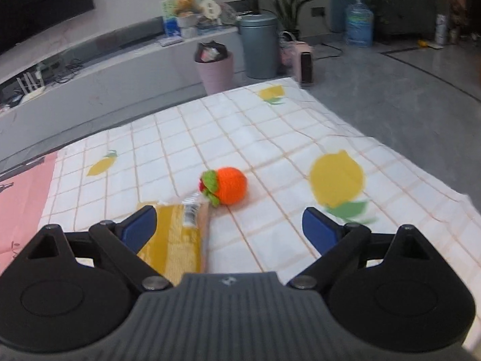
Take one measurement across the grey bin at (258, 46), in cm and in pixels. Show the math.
True size ≈ 22.8 cm
Edges: (242, 48), (279, 44)
Size in the image = √((279 − 242)² + (48 − 44)²) = 37 px
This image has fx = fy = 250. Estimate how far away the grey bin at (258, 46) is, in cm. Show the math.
Depth = focal length × true size ÷ size in the image = 250 × 22.8 ÷ 37 = 154.1 cm
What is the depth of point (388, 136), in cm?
97.5
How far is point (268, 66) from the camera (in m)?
1.528
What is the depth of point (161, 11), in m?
1.528
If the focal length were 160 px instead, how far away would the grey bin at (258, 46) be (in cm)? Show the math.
Depth = focal length × true size ÷ size in the image = 160 × 22.8 ÷ 37 = 98.6 cm
